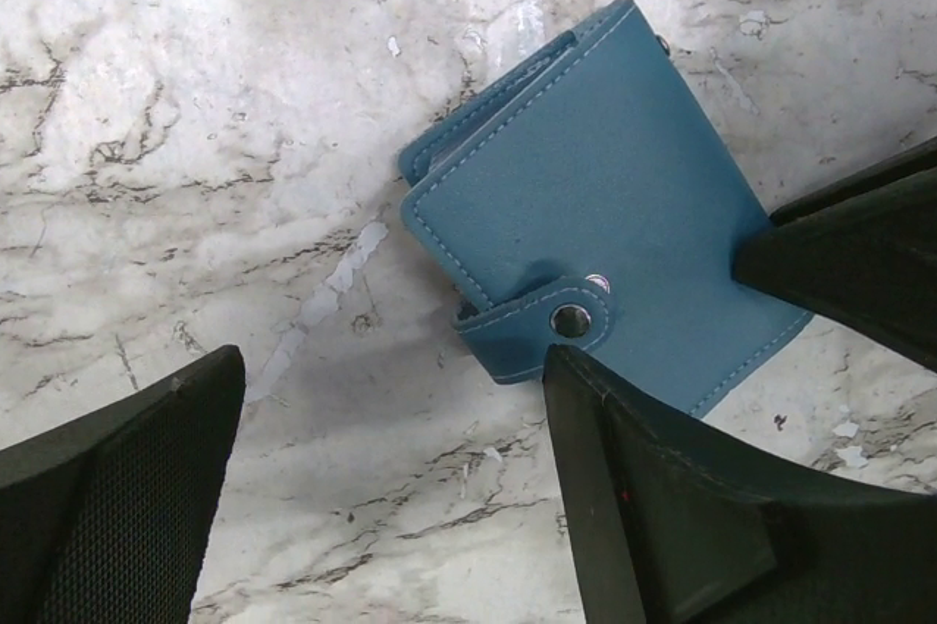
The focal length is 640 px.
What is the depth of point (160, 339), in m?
0.174
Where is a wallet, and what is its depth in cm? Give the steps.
Pixel: (580, 206)
Endpoints: (457, 330), (733, 163)
Size in the image = sqrt((733 - 457)^2 + (330 - 163)^2) = 323 px
Physical size: about 8.3 cm
Distance from the camera = focal length * physical size / size in the image = 640 * 8.3 / 323 = 16.4 cm
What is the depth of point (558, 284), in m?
0.158
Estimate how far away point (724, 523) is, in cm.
6.4
